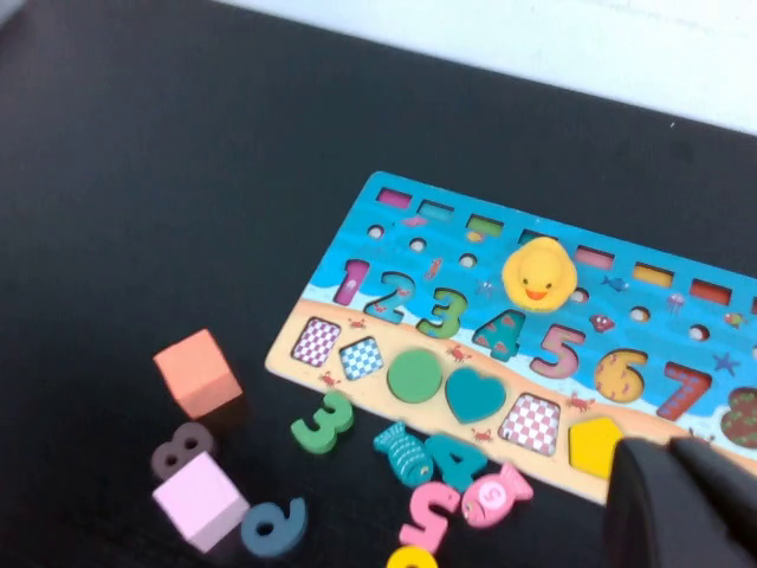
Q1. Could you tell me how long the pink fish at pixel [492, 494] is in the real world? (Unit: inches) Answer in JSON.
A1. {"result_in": 1.6}

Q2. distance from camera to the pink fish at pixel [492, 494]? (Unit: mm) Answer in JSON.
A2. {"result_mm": 407}

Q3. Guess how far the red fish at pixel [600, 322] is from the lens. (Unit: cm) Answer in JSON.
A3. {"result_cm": 46.7}

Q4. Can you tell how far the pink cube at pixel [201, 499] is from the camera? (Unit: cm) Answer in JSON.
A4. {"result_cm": 40.2}

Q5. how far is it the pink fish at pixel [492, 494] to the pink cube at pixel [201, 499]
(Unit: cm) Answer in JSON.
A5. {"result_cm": 16.4}

